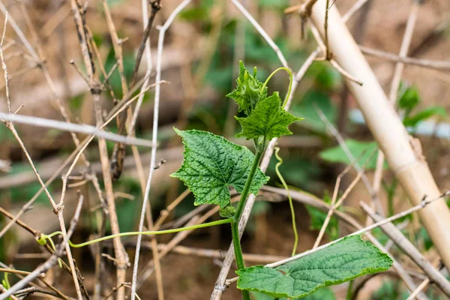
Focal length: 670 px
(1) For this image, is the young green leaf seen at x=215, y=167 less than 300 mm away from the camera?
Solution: No.
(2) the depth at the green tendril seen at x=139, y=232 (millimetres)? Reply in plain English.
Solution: Seen from the camera, the green tendril seen at x=139, y=232 lies at a depth of 451 mm.
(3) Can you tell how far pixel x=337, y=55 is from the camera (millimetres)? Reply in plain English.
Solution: Pixel x=337, y=55 sits 606 mm from the camera.
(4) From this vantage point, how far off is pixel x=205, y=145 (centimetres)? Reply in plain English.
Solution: The range from the camera to pixel x=205, y=145 is 46.4 cm.
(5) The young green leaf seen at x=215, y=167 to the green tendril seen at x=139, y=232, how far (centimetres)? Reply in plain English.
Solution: A straight line from the young green leaf seen at x=215, y=167 to the green tendril seen at x=139, y=232 would be 6.9 cm long.
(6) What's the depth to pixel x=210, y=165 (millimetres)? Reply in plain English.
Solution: The camera sees pixel x=210, y=165 at a depth of 461 mm.
